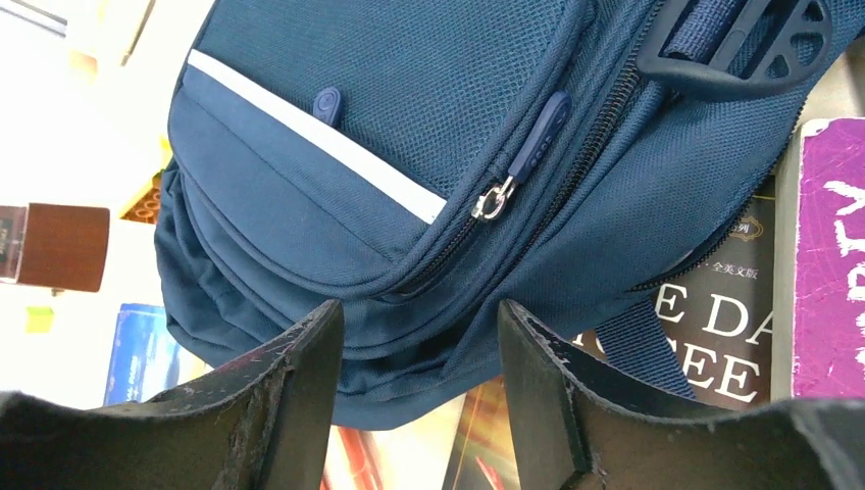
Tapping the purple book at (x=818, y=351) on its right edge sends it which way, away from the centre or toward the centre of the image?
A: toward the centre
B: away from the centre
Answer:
A
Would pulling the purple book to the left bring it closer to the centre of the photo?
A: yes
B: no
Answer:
A
